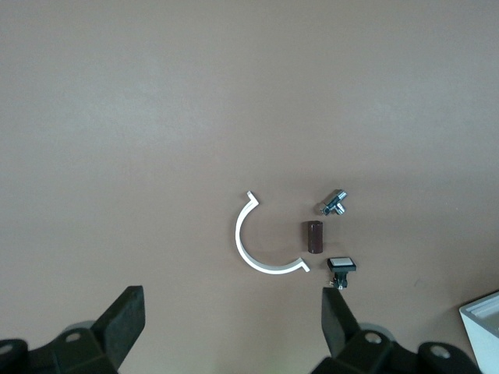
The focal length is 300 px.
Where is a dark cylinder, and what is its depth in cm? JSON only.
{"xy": [314, 225], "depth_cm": 58.9}
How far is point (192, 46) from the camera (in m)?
0.554
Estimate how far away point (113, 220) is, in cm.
59.7
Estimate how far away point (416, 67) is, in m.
0.576
